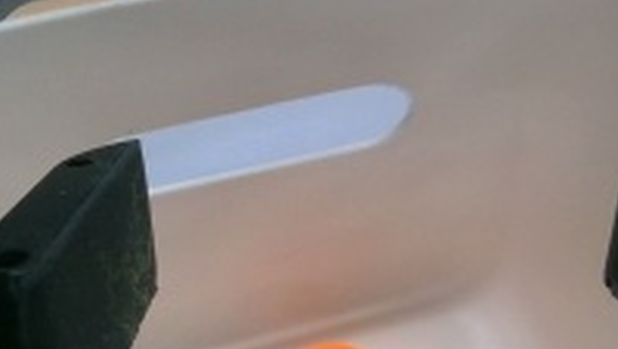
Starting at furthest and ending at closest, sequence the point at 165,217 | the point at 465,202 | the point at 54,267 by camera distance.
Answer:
the point at 465,202 → the point at 165,217 → the point at 54,267

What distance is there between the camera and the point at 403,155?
7.69 inches

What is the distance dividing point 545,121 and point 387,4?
60 millimetres

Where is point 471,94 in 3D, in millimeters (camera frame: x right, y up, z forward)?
(43, 21, 179)

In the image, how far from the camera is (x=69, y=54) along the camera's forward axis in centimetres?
14.2

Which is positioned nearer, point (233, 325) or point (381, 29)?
point (381, 29)

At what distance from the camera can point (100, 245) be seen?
3.59 inches

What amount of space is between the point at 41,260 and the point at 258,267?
0.14 meters

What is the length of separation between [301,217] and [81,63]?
84 mm

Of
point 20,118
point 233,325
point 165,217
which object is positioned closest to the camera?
point 20,118

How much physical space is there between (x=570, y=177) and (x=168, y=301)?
5.13 inches

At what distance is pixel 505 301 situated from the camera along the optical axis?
0.24 meters

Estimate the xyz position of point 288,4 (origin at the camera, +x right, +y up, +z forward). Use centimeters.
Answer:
(-0.4, 3.6, 14.8)

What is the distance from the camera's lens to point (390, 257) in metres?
0.23

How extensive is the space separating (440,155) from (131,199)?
0.12 meters

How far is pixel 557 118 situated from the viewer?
17.9 cm

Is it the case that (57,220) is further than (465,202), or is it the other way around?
(465,202)

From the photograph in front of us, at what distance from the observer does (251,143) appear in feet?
0.97

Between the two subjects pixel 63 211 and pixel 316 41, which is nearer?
pixel 63 211

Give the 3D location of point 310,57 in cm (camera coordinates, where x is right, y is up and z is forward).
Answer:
(0.1, 2.7, 16.0)

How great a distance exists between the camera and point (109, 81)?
150 millimetres

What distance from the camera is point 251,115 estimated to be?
0.989 feet
